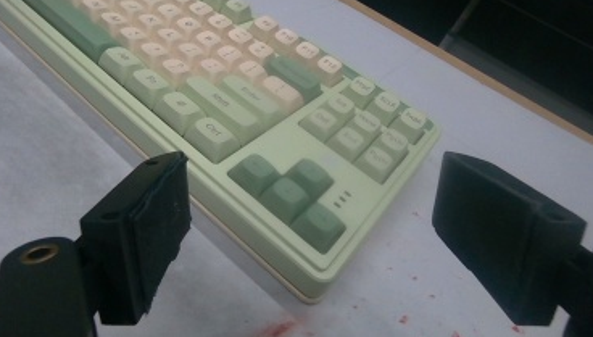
the surface at [21, 137] vs the surface at [144, 284] nearer: the surface at [144, 284]
the surface at [203, 81] distance from lens: 7.6 in
measured depth of the surface at [410, 245]: 7.9 in
the surface at [495, 73] z-depth: 57.4 in
the surface at [21, 137]–the surface at [199, 187] distance: 3.6 in
